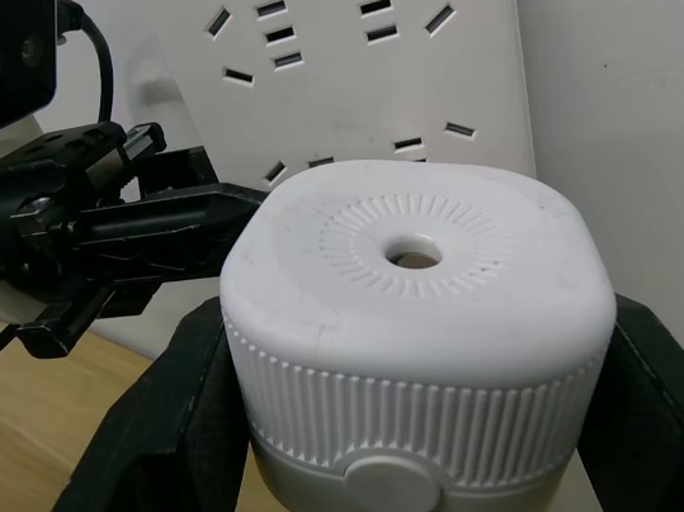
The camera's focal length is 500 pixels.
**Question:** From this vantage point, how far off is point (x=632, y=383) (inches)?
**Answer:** 2.6 in

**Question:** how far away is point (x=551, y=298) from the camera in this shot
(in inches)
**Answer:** 2.5 in

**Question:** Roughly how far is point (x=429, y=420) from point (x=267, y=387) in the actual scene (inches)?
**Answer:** 0.9 in

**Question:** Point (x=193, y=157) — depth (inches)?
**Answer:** 7.0 in

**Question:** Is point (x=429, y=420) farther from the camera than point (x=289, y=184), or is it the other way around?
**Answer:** Point (x=289, y=184)

